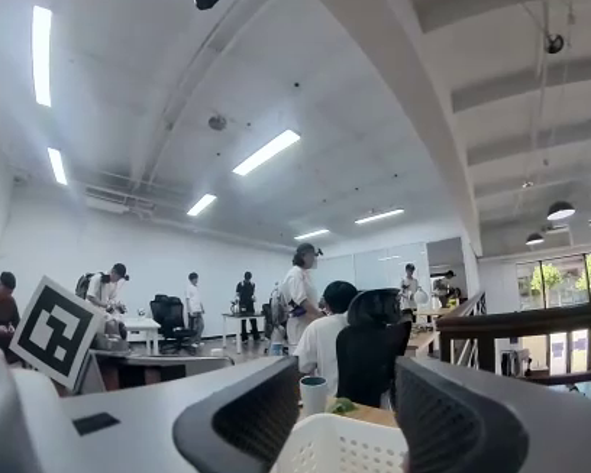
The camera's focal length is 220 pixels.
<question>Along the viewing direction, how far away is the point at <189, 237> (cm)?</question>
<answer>From where the picture was taken, the point at <189, 237> is about 599.4 cm away.</answer>
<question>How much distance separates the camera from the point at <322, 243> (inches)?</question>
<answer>The point at <322, 243> lies at roughly 277.1 in from the camera.</answer>
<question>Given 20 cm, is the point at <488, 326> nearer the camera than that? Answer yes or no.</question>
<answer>No.</answer>
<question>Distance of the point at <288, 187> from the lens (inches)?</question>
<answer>The z-distance from the camera to the point at <288, 187> is 203.3 in.</answer>
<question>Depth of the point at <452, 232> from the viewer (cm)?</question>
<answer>Measured from the camera, the point at <452, 232> is 425.7 cm away.</answer>
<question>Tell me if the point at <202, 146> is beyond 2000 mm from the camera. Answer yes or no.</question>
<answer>Yes.</answer>
